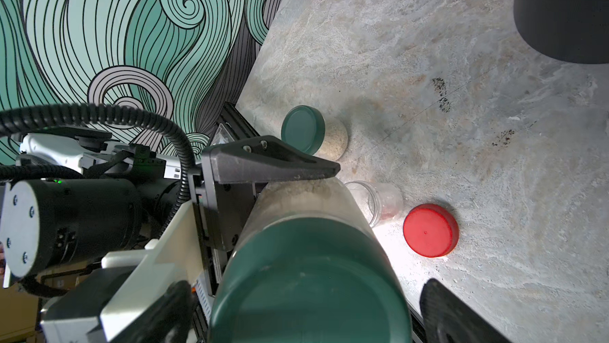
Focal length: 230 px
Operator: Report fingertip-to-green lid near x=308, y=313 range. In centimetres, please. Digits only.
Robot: 1.8
